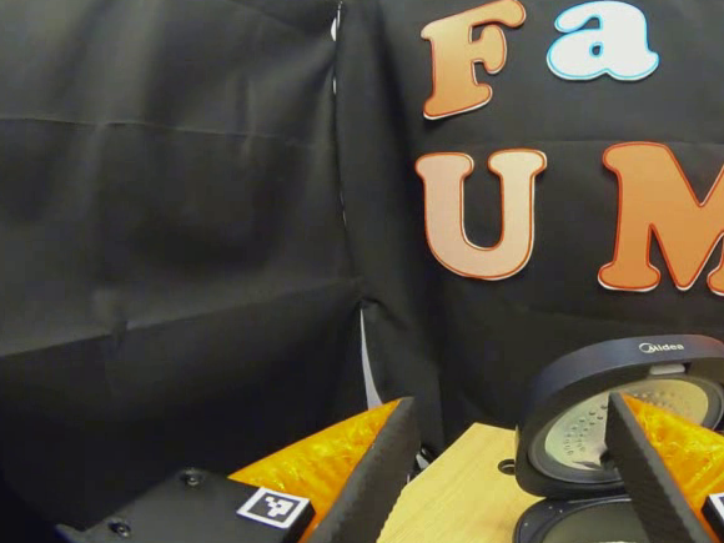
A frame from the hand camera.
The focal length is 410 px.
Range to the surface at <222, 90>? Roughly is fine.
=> About 797 millimetres from the camera.
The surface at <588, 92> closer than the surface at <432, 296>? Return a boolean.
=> true
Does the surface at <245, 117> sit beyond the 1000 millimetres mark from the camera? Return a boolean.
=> false
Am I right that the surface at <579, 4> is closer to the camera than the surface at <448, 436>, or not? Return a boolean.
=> true
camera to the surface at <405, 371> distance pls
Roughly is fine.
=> I'd say 1140 millimetres.
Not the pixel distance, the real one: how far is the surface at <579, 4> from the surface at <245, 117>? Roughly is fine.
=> I get 816 millimetres.
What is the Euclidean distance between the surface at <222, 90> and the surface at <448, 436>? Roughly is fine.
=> It comes to 1232 millimetres.
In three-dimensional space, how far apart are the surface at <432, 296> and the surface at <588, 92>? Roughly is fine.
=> I'd say 684 millimetres.
